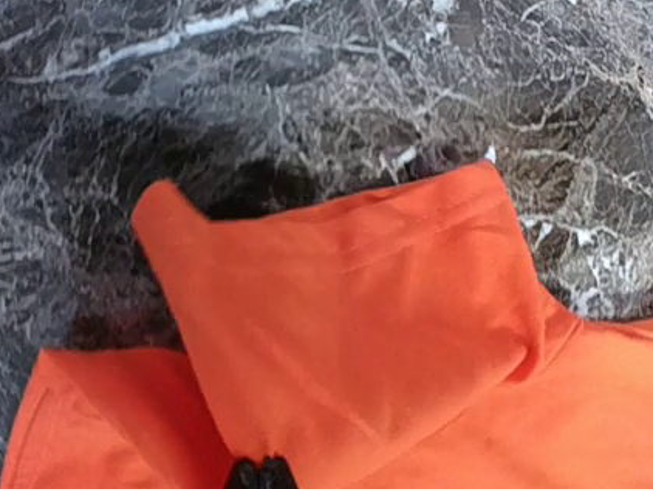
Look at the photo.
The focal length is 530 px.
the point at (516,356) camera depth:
7.3 inches.
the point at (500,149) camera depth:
8.2 inches.
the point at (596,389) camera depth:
8.6 inches.
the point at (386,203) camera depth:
7.3 inches.
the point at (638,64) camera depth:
8.9 inches.
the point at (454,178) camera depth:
7.6 inches.
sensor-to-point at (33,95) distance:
6.6 inches.
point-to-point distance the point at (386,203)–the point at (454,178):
1.2 inches.
